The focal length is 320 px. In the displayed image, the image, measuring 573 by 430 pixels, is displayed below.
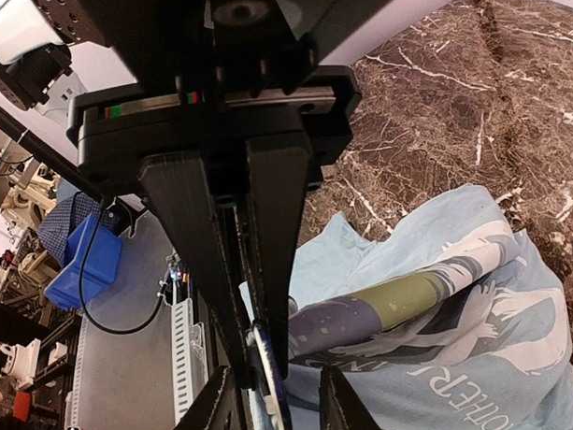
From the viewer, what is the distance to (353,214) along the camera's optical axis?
37.6cm

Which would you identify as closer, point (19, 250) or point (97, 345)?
point (97, 345)

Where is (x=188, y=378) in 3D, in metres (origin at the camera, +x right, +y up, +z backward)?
(-0.130, -0.218, -0.375)

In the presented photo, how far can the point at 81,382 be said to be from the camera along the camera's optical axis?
0.52 metres

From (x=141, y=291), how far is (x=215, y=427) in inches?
22.12

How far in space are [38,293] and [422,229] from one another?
3.42m

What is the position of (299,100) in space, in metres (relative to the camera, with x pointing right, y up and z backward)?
(0.004, 0.038, -0.102)

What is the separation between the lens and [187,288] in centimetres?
48.0

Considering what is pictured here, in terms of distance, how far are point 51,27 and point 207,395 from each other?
227mm

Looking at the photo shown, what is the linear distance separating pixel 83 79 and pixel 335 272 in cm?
58.9

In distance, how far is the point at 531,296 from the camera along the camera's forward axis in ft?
0.58

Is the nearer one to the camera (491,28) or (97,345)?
(491,28)

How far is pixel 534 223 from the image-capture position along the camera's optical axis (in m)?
0.24

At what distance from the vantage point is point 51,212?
715mm

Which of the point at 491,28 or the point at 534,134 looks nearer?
the point at 534,134

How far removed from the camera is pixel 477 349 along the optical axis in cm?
16.8

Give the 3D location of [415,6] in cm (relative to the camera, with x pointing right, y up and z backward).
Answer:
(26.9, 43.0, -52.8)

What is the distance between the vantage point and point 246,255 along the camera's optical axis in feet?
0.34

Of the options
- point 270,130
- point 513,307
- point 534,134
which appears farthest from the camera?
point 534,134

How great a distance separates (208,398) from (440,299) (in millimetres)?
135

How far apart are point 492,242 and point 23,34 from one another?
0.41m

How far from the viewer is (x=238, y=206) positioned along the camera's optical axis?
10.2 cm

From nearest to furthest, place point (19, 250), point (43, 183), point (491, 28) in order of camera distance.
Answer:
point (491, 28) → point (43, 183) → point (19, 250)
